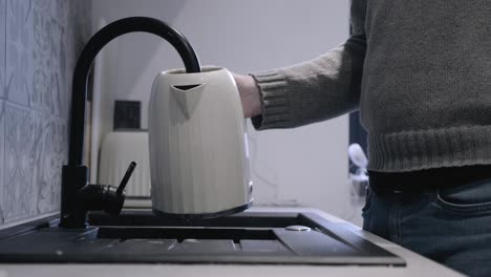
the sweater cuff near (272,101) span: 0.1 metres.
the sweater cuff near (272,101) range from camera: 1.3 metres.
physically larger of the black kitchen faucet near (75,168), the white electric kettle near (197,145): The black kitchen faucet.
